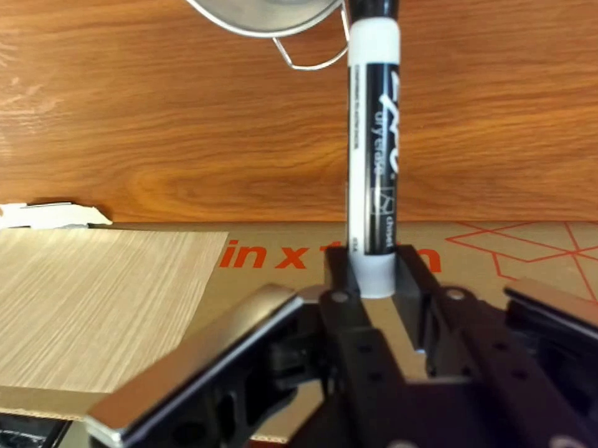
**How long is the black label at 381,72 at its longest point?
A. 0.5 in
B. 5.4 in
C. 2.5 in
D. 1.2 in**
C.

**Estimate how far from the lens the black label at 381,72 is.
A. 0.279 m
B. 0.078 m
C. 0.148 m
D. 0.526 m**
C.

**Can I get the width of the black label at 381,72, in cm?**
1.0 cm

